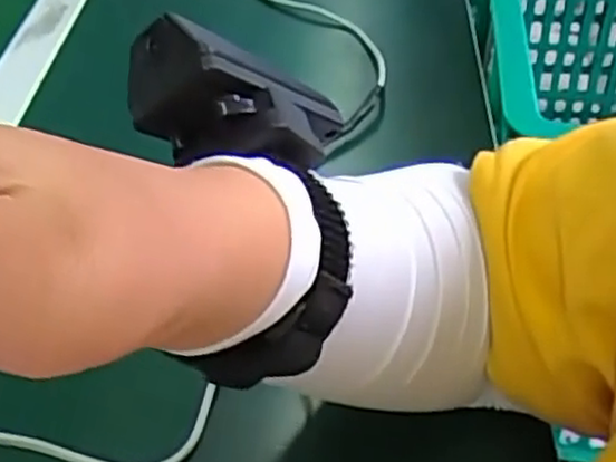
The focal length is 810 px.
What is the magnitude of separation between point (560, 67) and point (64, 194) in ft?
2.704

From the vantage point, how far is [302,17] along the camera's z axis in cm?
61.0

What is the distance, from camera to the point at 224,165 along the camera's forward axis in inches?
8.40

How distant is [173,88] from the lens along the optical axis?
0.717 ft

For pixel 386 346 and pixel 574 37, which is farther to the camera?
pixel 574 37

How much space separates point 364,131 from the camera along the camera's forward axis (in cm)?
50.1

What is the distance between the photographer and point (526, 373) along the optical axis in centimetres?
28.9

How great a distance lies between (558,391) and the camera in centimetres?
28.4

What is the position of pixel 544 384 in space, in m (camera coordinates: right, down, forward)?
(0.077, 0.050, 0.285)

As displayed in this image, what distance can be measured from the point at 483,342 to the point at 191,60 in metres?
0.146

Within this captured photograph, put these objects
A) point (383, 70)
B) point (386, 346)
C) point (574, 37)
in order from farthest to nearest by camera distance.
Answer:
point (574, 37), point (383, 70), point (386, 346)

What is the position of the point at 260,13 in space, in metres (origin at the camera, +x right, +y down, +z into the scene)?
(-0.038, -0.175, 0.643)

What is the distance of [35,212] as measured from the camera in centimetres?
12.4

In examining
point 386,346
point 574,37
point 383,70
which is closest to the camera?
point 386,346

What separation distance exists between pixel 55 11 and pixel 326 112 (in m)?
0.446

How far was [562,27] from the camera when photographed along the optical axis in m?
0.835

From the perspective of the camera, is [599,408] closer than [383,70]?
Yes

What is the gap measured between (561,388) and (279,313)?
12.0cm

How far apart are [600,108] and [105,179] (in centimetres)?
87.2

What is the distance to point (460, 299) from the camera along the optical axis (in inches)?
10.80

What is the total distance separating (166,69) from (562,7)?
0.682 meters

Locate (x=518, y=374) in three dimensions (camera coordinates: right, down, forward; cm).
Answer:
(7.1, 4.8, 29.3)
